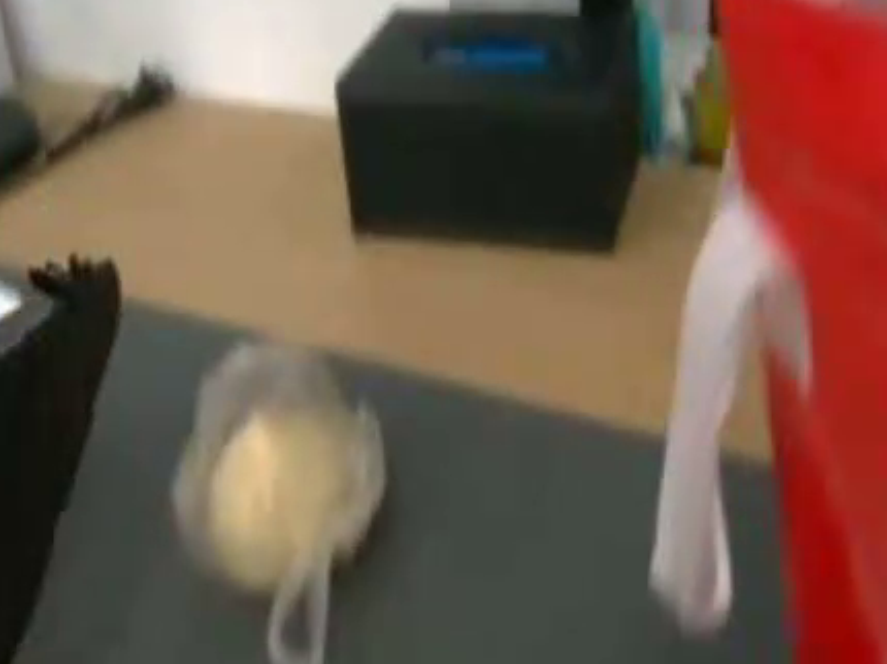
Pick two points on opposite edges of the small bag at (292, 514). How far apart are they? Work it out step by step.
True span ~ 10.5 cm
Opposite edges: (175, 481), (365, 536)
Span in pixels = sqrt((365 - 175)**2 + (536 - 481)**2) = 198 px
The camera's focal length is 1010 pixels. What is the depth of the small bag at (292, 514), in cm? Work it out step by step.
Depth = focal length * true span / span in pixels = 1010 * 10.5 / 198 = 53.6 cm
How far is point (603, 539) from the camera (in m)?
0.519
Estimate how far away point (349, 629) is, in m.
0.498
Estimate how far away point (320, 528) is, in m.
0.495
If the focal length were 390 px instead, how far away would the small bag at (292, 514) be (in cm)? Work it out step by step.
Depth = focal length * true span / span in pixels = 390 * 10.5 / 198 = 20.7 cm
